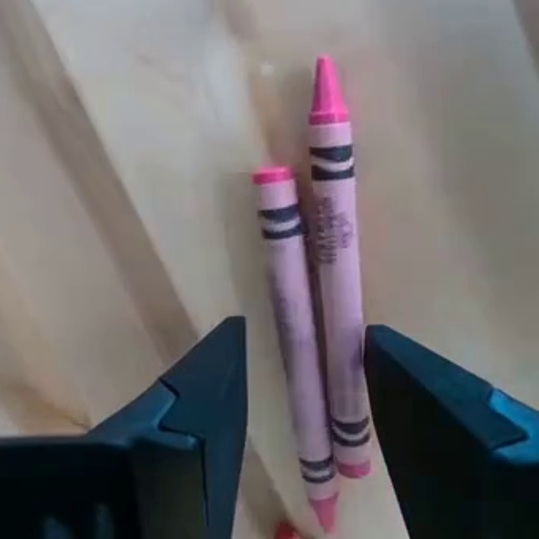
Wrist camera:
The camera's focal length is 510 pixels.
(1) Can you tell me the distance from the gripper's fingers to the pink crayon located at (332, 162)?
Solution: My estimate: 3.8 cm.
